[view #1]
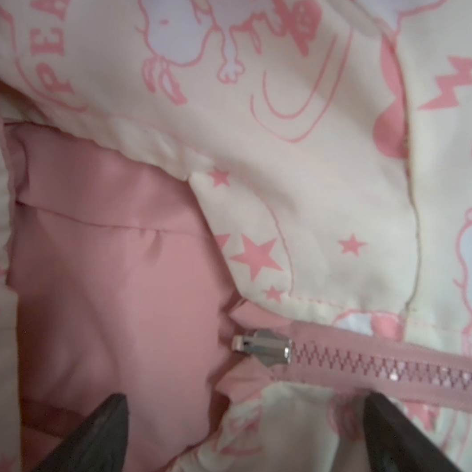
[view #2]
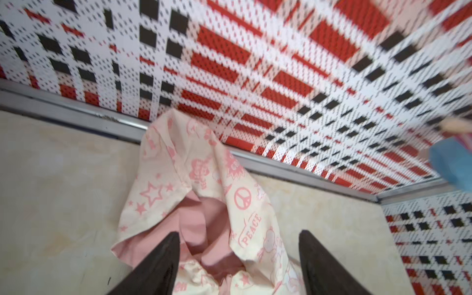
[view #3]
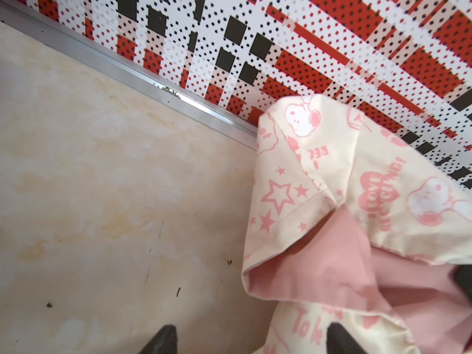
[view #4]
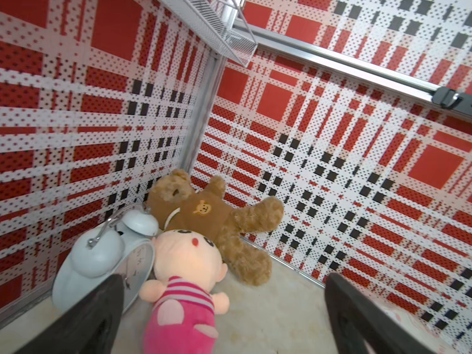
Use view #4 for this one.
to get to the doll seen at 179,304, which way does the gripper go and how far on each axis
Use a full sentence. The end effector reaches the doll seen at 179,304 with its fingertips after moving 0.052 m left, 0.166 m down and 0.093 m forward.
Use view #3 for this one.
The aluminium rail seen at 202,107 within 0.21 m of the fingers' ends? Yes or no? No.
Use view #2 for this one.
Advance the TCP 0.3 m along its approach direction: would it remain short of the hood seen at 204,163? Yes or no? No.
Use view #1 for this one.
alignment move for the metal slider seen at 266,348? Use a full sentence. For the TCP to aim directly at the metal slider seen at 266,348, the required in-plane correction is 0.008 m right and 0.015 m up.
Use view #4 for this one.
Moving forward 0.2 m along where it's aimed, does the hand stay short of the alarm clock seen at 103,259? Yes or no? No.
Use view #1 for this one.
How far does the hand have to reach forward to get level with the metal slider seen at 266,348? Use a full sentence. Along the tool axis, the metal slider seen at 266,348 sits beyond the tool tip by 0.010 m.
